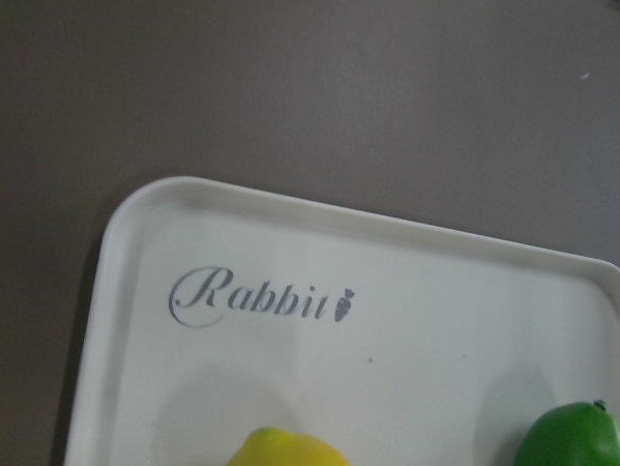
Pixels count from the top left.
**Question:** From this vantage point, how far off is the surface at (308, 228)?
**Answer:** Estimated at 9.4 inches.

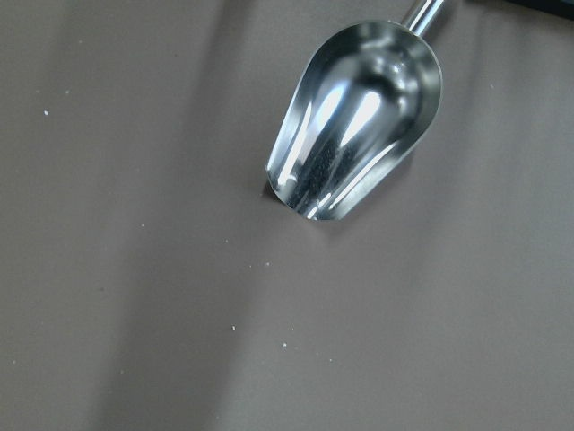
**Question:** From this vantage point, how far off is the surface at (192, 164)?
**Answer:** Estimated at 12.7 inches.

